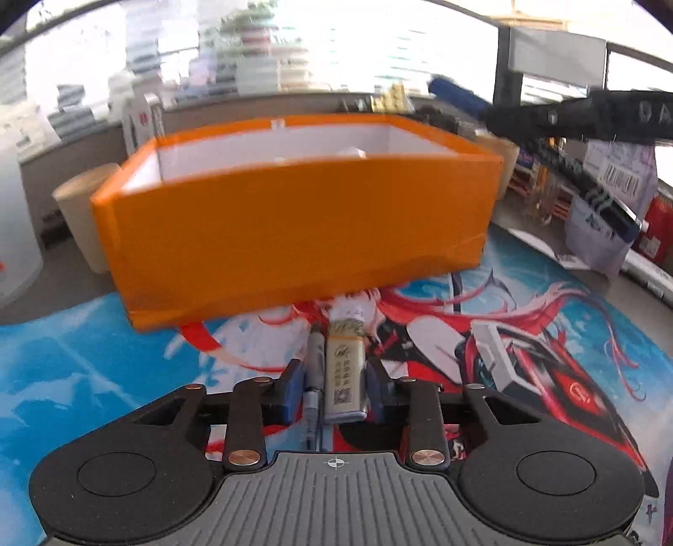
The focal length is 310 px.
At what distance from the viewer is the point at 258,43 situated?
0.344 metres

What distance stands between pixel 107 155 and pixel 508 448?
0.524 meters

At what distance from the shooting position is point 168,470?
0.166 feet

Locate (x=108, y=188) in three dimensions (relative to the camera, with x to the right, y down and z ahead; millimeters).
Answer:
(-144, -64, 151)

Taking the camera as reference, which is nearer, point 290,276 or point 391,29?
point 290,276

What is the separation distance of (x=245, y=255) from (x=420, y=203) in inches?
4.57

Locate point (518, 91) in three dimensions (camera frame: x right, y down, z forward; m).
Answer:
(0.397, -0.435, 0.502)

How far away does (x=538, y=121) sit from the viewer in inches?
4.26

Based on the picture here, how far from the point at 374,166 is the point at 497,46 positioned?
2.058 ft

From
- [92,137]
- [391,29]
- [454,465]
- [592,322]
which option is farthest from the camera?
[391,29]

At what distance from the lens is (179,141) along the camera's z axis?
0.279m

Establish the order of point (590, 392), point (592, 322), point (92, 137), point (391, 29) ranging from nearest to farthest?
point (590, 392) < point (592, 322) < point (92, 137) < point (391, 29)

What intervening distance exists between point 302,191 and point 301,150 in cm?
20.0

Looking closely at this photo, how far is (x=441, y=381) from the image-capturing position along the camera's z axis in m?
0.172

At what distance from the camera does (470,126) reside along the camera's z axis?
527 millimetres

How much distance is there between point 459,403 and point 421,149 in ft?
0.958

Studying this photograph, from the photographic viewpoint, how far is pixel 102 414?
0.139 meters

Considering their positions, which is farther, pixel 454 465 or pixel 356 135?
pixel 356 135

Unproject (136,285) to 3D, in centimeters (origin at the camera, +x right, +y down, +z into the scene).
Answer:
(-12.7, -0.3, 16.8)

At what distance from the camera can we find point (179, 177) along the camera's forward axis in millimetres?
304

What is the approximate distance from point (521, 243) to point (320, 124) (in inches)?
10.46

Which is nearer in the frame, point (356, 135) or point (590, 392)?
point (590, 392)

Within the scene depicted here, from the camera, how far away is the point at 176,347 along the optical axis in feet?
0.611
